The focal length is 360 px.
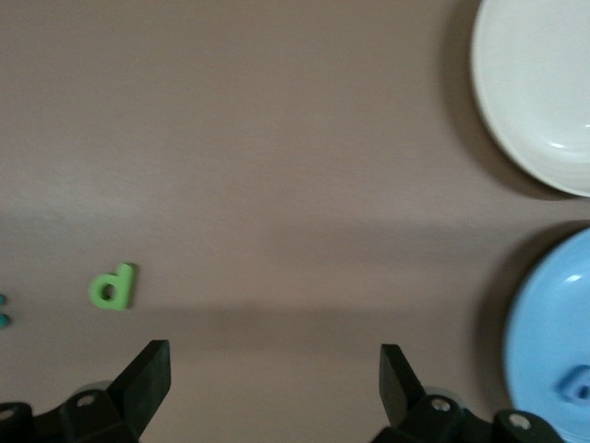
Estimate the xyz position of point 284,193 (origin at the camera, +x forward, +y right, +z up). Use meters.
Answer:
(0.261, -0.010, 0.023)

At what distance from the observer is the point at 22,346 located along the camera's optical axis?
0.244m

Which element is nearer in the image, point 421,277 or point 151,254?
point 151,254

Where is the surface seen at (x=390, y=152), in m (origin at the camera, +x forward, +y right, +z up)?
(0.269, 0.070, 0.055)

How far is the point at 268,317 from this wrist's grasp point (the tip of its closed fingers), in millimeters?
97

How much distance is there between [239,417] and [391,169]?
0.215m

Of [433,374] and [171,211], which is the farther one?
[433,374]

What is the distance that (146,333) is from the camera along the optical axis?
252 mm

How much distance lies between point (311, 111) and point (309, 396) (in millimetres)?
211

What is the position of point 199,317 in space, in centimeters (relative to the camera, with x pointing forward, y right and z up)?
(25.6, -7.1, -6.6)

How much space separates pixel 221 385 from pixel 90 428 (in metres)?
0.182

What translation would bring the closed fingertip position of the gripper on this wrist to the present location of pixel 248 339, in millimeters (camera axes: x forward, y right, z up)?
(95, -26, -20)

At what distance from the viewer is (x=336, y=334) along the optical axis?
0.266 metres

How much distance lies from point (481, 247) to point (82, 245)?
11.61 inches

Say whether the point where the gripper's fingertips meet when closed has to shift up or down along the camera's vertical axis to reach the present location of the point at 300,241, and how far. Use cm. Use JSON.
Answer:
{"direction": "up", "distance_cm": 5.1}

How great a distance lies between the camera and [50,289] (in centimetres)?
24.5

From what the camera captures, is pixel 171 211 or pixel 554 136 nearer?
pixel 171 211

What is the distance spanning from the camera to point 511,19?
273 millimetres

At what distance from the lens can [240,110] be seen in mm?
257

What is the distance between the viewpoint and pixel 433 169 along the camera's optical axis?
0.272m

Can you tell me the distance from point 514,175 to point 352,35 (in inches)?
6.55

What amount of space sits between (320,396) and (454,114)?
0.777 ft

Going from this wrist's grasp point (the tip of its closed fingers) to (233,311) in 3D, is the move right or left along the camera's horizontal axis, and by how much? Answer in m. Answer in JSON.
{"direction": "left", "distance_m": 0.036}

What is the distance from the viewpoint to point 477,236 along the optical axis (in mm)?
277

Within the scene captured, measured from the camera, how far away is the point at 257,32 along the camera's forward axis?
257 millimetres
